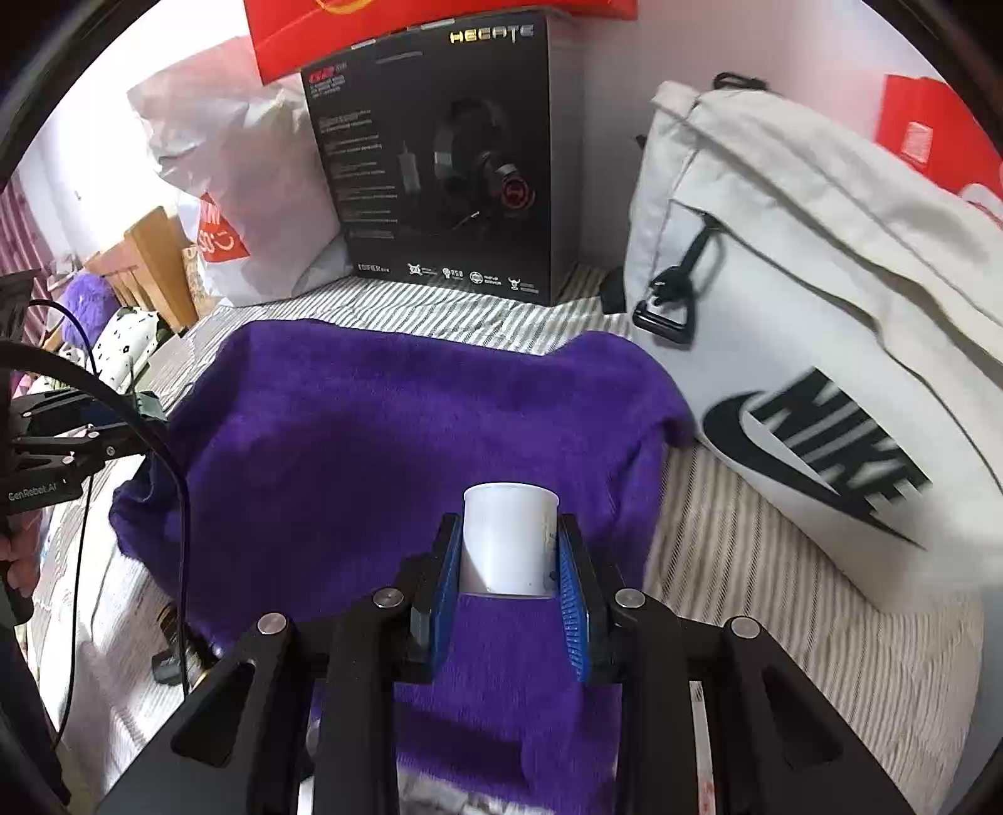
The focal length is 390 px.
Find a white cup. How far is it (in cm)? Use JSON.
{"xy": [509, 521], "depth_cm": 10.2}
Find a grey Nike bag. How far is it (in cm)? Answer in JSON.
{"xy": [816, 295], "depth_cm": 12.0}
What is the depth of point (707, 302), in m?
0.16
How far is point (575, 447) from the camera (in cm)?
21.1
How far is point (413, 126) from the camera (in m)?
0.21
